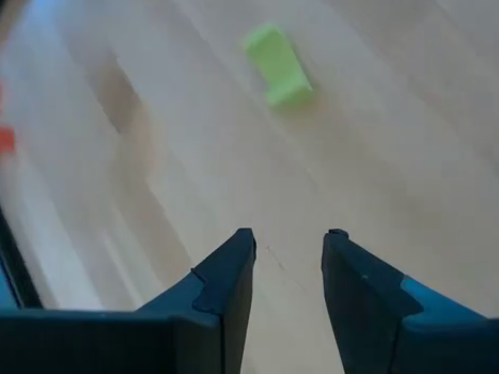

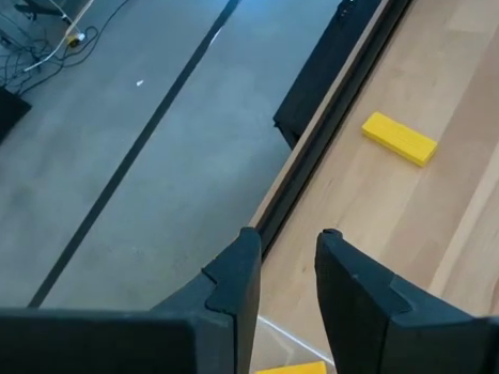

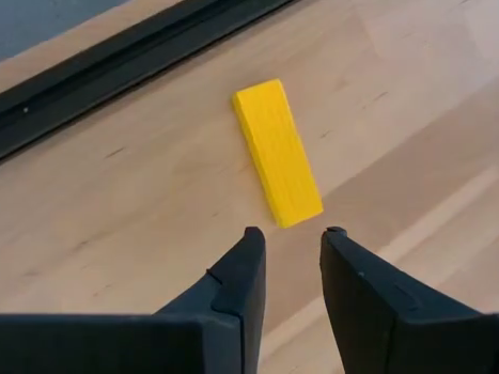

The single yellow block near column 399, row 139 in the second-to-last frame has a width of 3.0 cm.
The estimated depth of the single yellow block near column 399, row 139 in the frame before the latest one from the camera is 34.7 cm.
